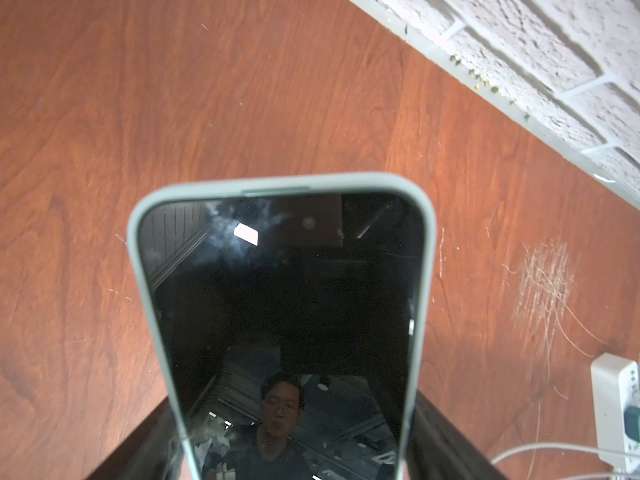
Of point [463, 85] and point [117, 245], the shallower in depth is point [117, 245].
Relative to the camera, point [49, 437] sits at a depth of 16.7 centimeters.
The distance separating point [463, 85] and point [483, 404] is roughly 36.0 centimeters.
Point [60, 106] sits 17.2 centimeters from the camera.
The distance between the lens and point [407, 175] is 29.8 centimeters.
